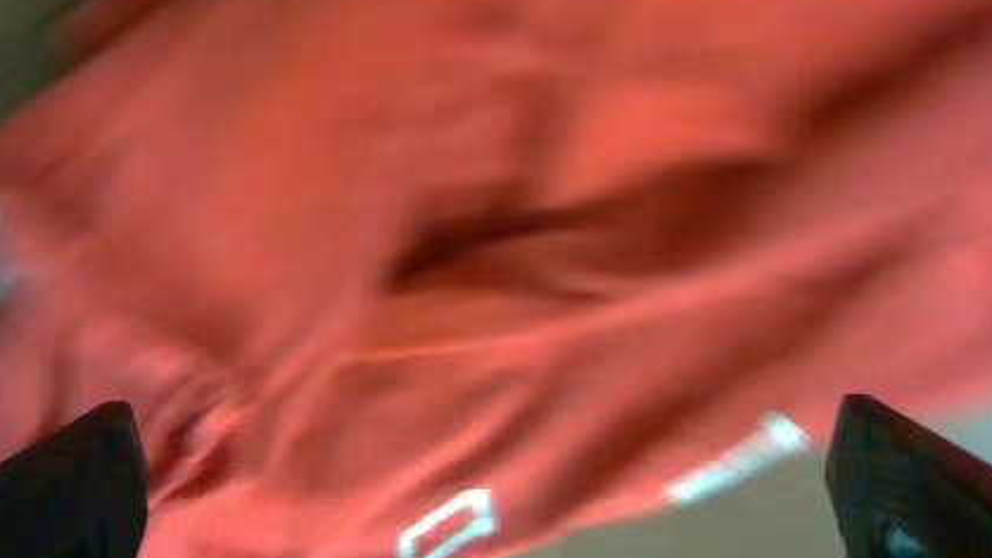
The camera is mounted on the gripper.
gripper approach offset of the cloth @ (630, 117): 14.7 centimetres.
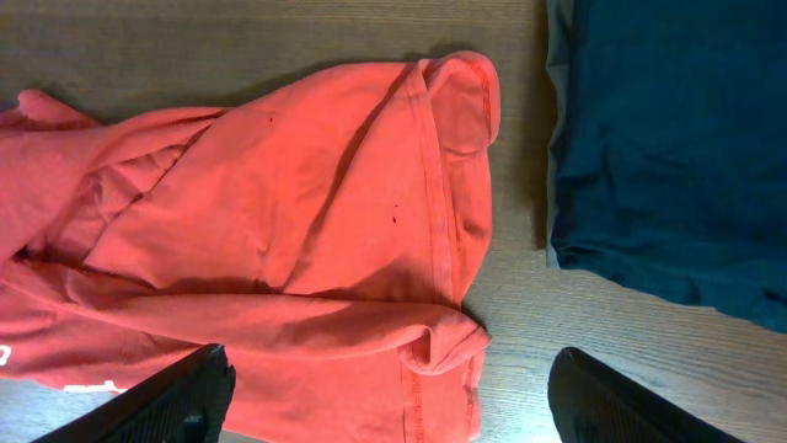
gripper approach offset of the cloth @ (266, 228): 22.4 centimetres.
